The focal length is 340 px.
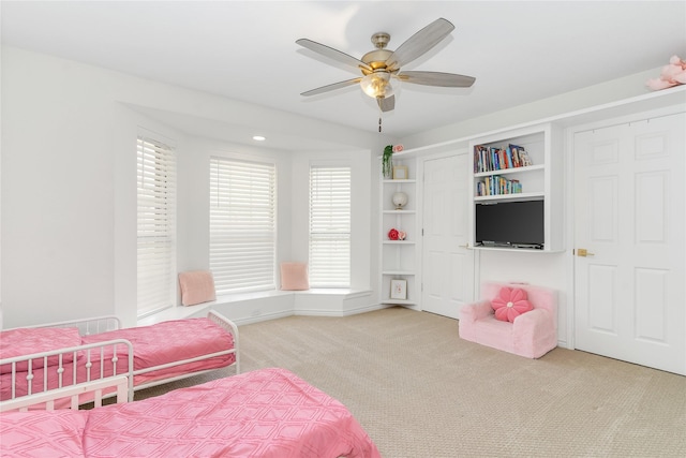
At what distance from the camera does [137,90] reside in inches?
124

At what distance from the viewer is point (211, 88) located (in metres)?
3.41

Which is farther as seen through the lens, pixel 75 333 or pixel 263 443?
pixel 75 333

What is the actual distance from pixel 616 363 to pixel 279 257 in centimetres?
408

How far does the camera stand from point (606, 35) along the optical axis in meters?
2.44

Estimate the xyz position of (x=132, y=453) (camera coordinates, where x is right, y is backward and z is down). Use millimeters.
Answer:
(-794, -1279, 844)

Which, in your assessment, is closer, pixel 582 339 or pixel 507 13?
pixel 507 13

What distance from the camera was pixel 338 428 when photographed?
1.49 metres

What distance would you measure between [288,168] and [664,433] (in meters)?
4.67

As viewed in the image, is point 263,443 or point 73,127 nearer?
point 263,443

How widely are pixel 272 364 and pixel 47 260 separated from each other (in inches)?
80.0

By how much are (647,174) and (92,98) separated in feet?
16.2

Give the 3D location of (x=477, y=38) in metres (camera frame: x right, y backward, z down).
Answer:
(0.98, -2.47, -1.39)

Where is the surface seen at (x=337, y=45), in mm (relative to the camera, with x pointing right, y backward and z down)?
(-45, -2568, -1387)

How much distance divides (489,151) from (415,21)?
2.13 m

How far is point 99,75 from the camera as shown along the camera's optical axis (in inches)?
117

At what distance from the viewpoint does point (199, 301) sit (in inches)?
164

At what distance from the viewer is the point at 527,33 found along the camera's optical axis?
95.1 inches

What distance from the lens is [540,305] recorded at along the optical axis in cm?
360

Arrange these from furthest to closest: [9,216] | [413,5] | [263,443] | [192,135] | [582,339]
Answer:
[192,135], [582,339], [9,216], [413,5], [263,443]

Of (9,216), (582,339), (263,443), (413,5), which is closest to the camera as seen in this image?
(263,443)

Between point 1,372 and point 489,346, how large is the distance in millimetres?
3817

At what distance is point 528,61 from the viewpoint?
9.30 feet
